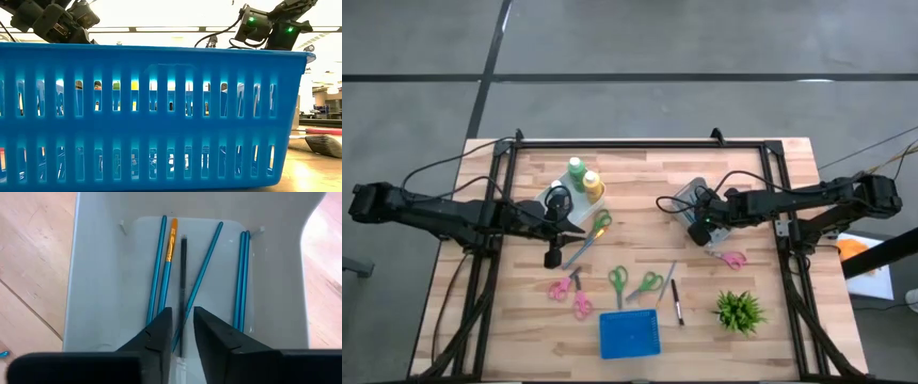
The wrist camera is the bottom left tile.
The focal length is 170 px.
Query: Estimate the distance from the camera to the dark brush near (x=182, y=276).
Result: 166 mm
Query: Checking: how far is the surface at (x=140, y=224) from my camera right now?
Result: 170 mm
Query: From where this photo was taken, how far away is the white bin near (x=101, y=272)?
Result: 117 mm
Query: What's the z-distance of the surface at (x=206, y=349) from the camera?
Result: 90 mm
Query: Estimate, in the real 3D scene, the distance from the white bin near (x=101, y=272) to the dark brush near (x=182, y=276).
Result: 75 mm
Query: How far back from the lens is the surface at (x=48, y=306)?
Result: 155 mm
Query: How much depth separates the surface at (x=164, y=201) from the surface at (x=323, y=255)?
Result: 27 mm
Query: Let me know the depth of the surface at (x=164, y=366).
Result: 67 mm
